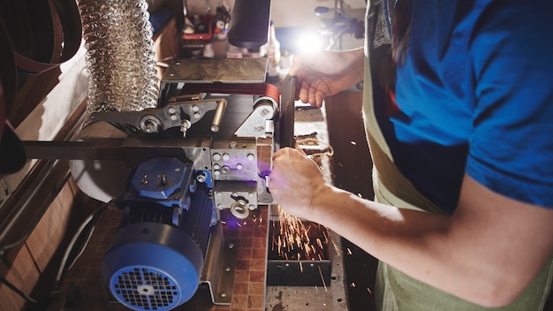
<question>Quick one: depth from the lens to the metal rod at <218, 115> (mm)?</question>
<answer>1242 millimeters</answer>
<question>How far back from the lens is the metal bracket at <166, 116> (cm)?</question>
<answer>124.9 centimeters</answer>
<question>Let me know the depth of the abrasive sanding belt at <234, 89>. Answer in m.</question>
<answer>1.339 meters</answer>
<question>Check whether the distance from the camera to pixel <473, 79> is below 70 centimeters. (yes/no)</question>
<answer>no</answer>
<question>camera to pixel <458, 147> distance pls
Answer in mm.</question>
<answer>1069 millimeters</answer>
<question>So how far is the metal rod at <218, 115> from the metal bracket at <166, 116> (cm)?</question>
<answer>11.2 centimeters</answer>
